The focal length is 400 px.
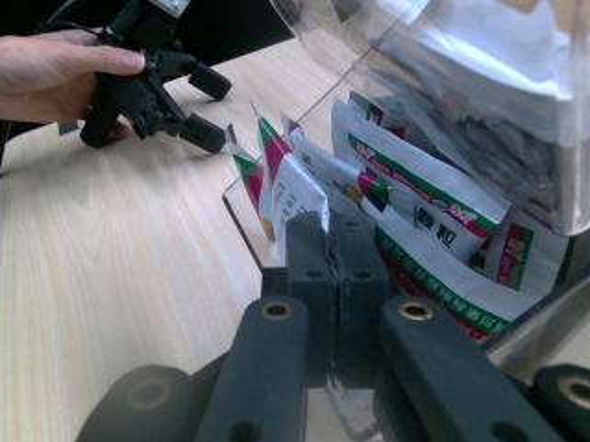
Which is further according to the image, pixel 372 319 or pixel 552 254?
pixel 552 254

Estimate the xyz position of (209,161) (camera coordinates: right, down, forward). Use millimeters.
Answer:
(-74, -51, 347)

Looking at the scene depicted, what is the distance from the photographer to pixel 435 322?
2.67 inches

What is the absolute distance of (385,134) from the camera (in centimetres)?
12.8

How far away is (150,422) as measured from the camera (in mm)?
50

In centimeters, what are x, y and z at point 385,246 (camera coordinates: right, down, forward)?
(3.1, 0.9, 14.0)

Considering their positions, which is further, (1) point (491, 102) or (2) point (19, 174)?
(2) point (19, 174)

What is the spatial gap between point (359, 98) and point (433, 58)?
71mm

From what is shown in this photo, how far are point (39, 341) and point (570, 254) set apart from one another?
0.279 meters

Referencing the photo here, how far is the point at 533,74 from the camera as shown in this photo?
62 mm

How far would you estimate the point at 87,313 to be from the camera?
0.837ft

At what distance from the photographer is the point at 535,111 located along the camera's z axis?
6.4 cm

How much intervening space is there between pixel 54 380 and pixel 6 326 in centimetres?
6.3

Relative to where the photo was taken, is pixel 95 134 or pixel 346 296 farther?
pixel 95 134

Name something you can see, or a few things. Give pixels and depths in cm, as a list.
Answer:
- sachet [293, 198]: 13.1 cm

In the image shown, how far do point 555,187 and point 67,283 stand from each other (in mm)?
290

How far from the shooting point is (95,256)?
0.289 m

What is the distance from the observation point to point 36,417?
8.36 inches
